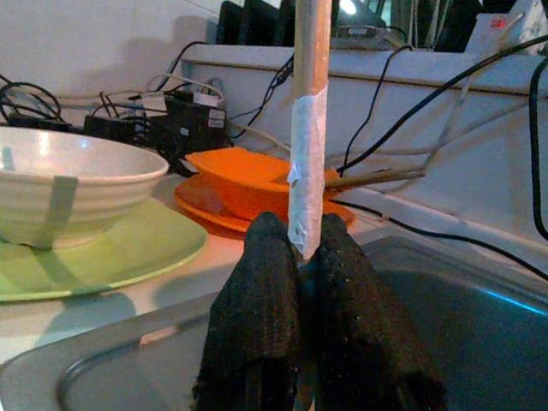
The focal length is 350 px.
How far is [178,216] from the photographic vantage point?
0.332m

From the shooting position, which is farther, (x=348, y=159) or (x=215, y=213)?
(x=348, y=159)

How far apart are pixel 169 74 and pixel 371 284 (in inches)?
29.62

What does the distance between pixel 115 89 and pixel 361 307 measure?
0.789 meters

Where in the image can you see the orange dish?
(249, 183)

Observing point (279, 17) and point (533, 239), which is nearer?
point (533, 239)

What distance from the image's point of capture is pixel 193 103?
0.658 m

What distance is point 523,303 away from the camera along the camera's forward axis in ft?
1.059

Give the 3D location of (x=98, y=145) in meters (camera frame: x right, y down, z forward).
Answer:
(-0.160, -0.050, 0.309)

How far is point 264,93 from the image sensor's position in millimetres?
645

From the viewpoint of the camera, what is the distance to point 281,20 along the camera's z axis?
26.57 inches

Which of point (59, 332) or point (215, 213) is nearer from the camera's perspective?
point (59, 332)

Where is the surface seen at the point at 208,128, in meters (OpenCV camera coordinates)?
(-0.127, -0.140, 0.659)

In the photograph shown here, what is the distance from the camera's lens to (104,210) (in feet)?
0.740

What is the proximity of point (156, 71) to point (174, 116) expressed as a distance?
0.191m

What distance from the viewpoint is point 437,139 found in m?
0.438

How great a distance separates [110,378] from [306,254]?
0.135 metres

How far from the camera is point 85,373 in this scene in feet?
0.511
